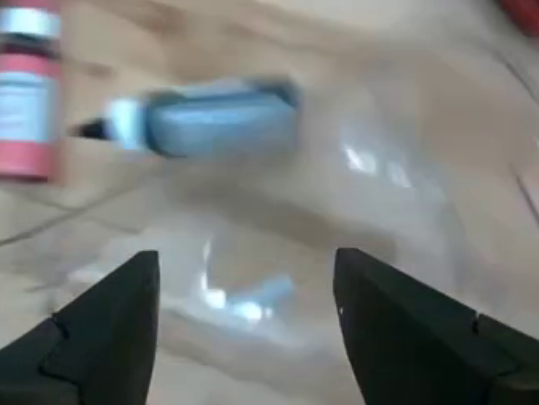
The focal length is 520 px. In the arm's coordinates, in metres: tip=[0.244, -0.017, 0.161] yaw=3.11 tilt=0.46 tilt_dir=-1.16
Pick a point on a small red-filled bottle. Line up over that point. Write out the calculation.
Small red-filled bottle: at (24, 80)
Where the gripper would land: (299, 243)
Gap right in the picture ≈ -0.144 m
Gap up in the picture ≈ 0.088 m
Picture right, in the arm's axes = (cos(yaw), sin(yaw)) = (cos(3.11), sin(3.11)) = (-1.000, 0.032)
Picture up, in the arm's axes = (-sin(yaw), cos(yaw)) = (-0.032, -1.000)
Move = gap right × picture right + gap up × picture up = -0.144 × (-1.000, 0.032) + 0.088 × (-0.032, -1.000) = (0.141, -0.093) m
New position = tip + move = (0.244, -0.017) + (0.141, -0.093) = (0.385, -0.110) m
Length of the move = √(0.141² + (-0.093)²) = 0.169 m
Already lined up (within 0.02 m)? 0.169 ≥ 0.02, so no
